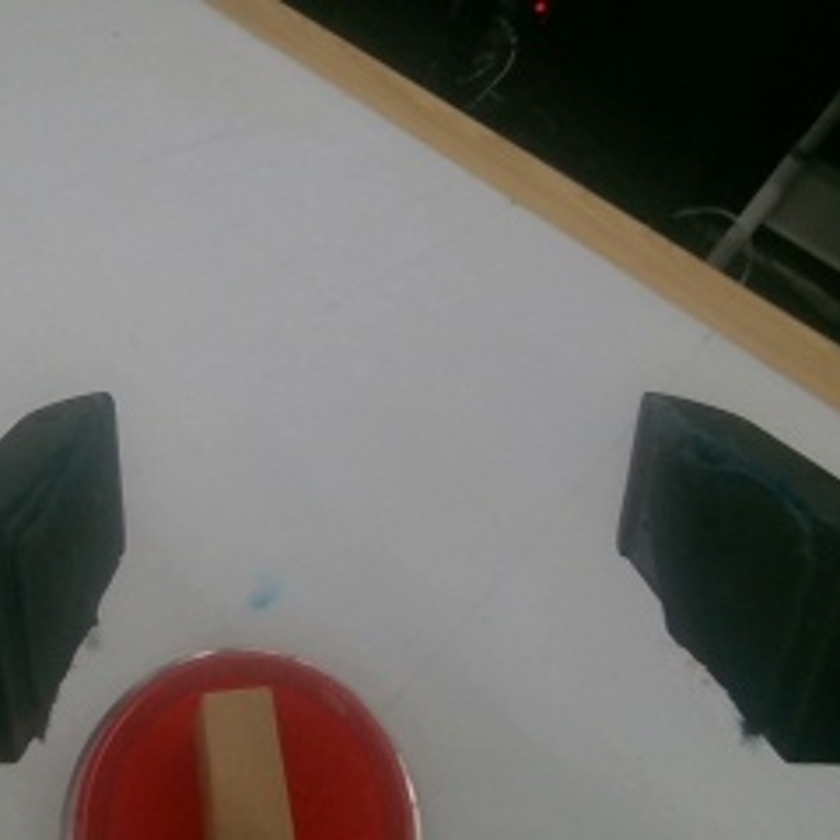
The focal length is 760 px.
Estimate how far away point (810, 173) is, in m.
1.397
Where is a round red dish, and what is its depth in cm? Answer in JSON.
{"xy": [131, 796], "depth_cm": 16.5}
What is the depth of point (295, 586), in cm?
22.5
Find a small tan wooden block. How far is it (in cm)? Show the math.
Location: (246, 792)
Edge pixels: (202, 769), (283, 762)
Apparent span = √((283 - 202)² + (769 - 762)²) = 81 px
Real span ≈ 1.6 cm
Depth = focal length · real span / apparent span = 760 · 1.6 / 81 = 15.0 cm
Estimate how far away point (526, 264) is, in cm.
36.9
